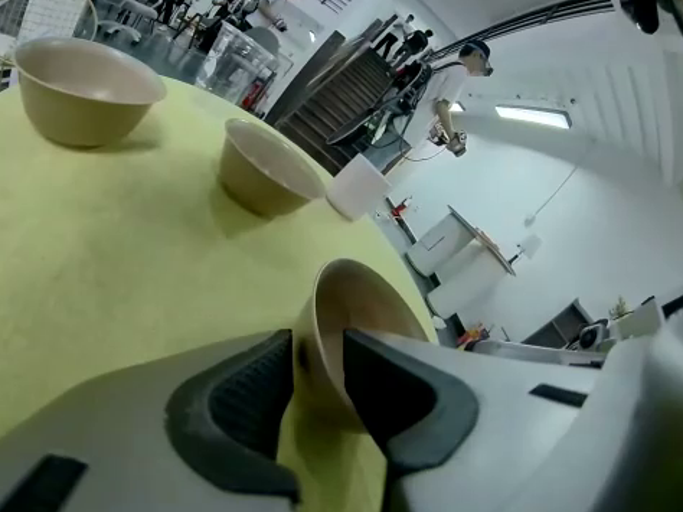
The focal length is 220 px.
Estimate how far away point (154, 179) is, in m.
0.138
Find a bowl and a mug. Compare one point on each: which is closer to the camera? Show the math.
Bowl: pixel (362, 296), depth ≈ 14.3 cm
Mug: pixel (355, 188), depth ≈ 34.5 cm
Depths: 14.3 < 34.5
Answer: bowl
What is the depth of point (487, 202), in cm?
230.4
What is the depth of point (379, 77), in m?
4.273
